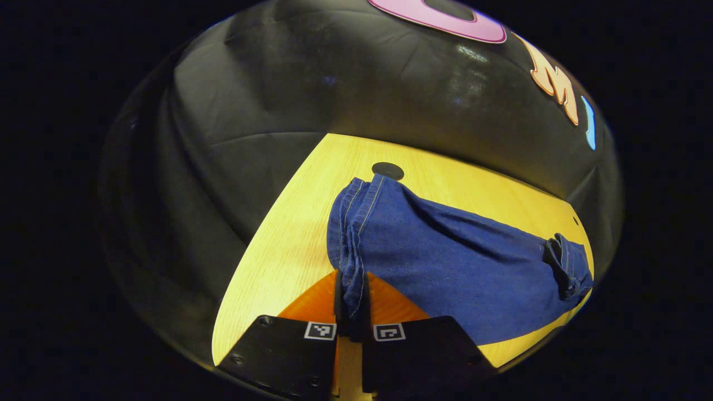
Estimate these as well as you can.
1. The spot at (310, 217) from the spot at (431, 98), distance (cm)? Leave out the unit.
30.9
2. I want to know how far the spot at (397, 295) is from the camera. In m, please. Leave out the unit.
0.102
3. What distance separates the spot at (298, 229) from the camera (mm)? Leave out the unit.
185
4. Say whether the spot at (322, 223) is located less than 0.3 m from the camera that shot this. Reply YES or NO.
YES
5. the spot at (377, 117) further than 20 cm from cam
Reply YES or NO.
YES
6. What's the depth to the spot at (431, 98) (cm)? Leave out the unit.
25.2
